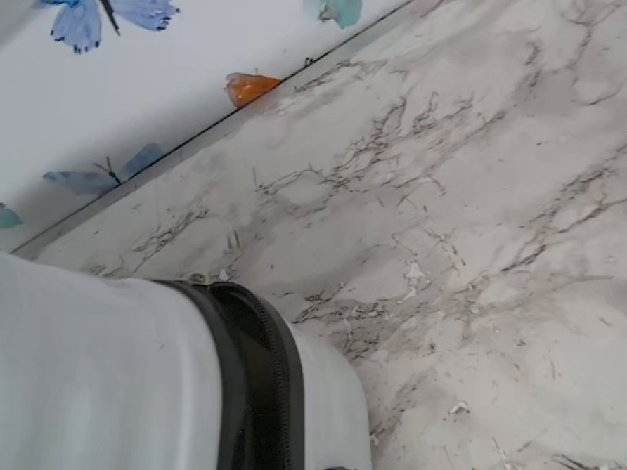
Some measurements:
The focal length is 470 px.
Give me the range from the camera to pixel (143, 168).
The depth is 56.2 centimeters.

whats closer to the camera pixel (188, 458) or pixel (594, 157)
pixel (188, 458)

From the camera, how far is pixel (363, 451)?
28.3 centimeters from the camera.

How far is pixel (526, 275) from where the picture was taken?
29.4 centimeters, roughly.

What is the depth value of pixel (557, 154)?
It's roughly 31.1 centimeters from the lens.

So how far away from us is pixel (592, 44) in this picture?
Its depth is about 32.5 centimeters.

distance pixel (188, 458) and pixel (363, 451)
I'd say 13.5 centimeters.

